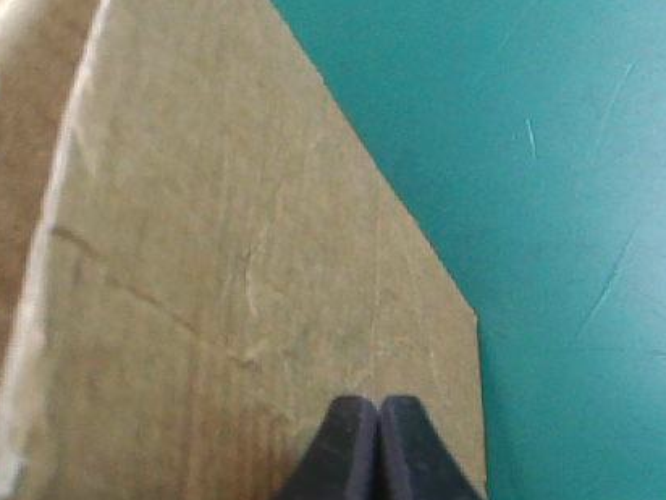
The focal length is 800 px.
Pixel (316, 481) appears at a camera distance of 92 mm.
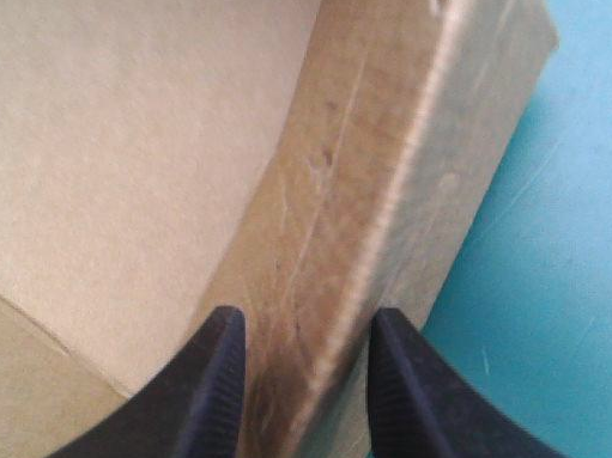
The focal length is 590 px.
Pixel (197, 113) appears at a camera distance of 233 mm.
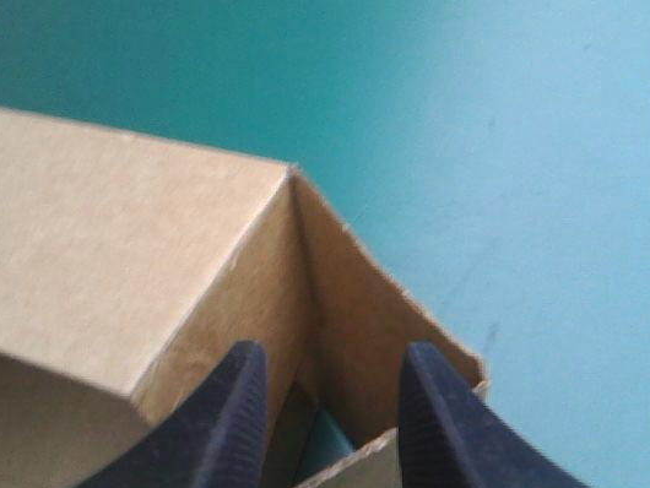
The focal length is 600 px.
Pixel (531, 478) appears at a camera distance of 75 mm.
